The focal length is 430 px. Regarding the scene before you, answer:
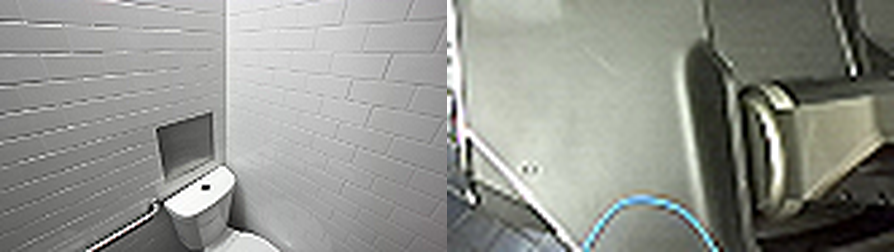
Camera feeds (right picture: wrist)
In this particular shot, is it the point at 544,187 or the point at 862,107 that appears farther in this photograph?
the point at 544,187

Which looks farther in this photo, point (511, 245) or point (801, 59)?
point (511, 245)

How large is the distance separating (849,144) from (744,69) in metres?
0.209

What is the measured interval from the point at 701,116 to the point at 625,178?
8.9cm

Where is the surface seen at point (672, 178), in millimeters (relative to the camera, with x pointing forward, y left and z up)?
(392, -3, -48)

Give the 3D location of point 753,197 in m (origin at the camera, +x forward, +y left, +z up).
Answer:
(0.373, -0.075, -0.064)

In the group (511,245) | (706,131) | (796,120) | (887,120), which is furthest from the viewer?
(511,245)

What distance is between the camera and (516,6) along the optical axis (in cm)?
39.6

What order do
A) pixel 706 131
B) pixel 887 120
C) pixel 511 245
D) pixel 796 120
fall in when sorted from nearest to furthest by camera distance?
pixel 887 120 < pixel 796 120 < pixel 706 131 < pixel 511 245

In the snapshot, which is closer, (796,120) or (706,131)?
(796,120)

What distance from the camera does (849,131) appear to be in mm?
265

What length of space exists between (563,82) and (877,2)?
36.3cm

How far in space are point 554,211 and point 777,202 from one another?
0.610ft

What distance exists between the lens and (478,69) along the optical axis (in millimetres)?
379

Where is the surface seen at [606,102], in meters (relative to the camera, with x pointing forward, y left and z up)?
(0.395, 0.056, 0.021)

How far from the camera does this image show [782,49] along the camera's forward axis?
0.474 m

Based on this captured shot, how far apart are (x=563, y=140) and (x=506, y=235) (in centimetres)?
34.4

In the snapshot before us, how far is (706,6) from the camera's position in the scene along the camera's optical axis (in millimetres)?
430

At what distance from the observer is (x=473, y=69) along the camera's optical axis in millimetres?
379

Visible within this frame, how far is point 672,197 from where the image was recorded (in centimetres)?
38.8

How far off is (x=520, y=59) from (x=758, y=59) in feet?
0.776

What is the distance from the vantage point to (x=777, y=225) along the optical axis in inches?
17.03

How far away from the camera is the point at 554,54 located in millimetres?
394
